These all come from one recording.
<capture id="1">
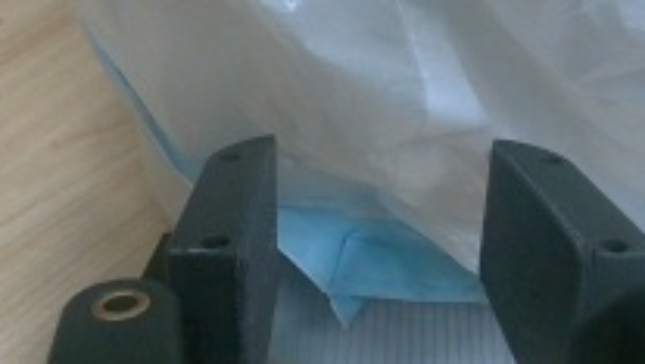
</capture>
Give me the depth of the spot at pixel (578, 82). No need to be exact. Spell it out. nine centimetres
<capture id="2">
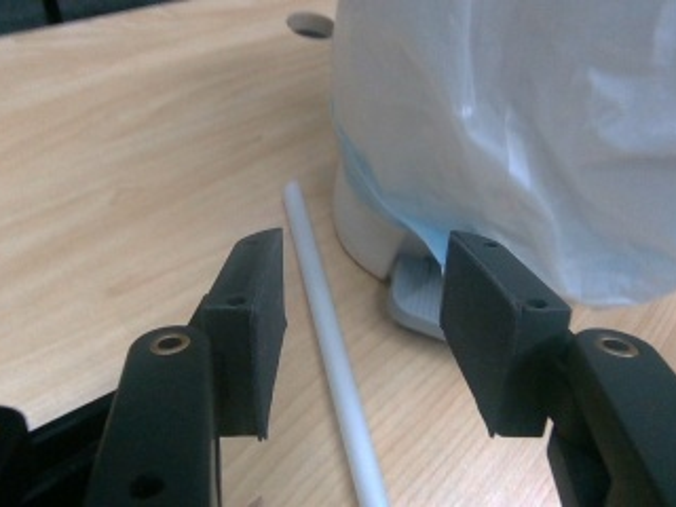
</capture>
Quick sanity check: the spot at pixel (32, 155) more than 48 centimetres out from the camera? no
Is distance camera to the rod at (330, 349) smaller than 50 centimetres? yes
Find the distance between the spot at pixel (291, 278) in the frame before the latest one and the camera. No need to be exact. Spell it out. eighteen centimetres
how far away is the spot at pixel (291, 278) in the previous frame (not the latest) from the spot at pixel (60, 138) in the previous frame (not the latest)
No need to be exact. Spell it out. ten centimetres
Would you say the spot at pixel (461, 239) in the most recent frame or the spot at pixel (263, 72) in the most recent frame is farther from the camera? the spot at pixel (263, 72) in the most recent frame
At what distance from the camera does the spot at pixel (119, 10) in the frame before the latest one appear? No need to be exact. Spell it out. eleven centimetres
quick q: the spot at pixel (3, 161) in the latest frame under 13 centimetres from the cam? no
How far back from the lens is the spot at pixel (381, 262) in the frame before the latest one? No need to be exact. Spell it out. fourteen centimetres
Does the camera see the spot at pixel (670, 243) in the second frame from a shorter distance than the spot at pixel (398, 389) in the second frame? yes
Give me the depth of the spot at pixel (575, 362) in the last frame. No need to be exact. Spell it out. seven centimetres
